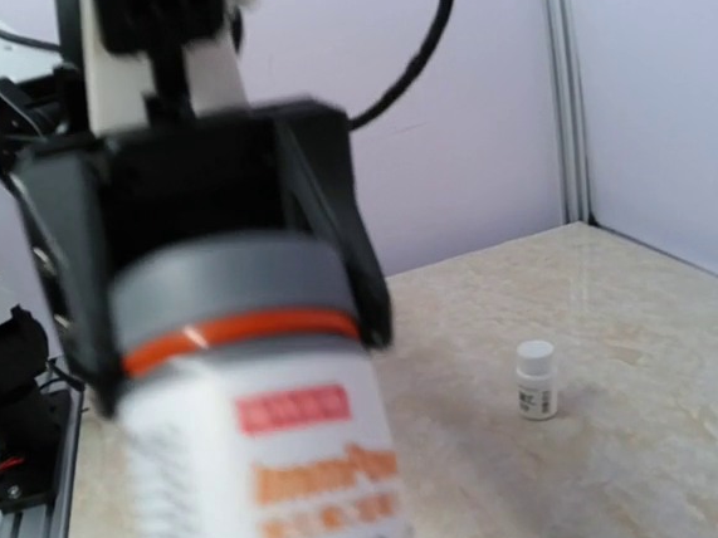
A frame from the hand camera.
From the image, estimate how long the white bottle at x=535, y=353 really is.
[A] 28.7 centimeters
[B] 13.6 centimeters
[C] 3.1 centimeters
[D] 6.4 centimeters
[D]
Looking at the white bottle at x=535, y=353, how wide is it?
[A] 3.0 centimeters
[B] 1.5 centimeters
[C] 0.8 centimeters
[A]
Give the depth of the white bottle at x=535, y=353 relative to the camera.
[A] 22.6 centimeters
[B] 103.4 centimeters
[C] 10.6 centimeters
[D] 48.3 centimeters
[D]
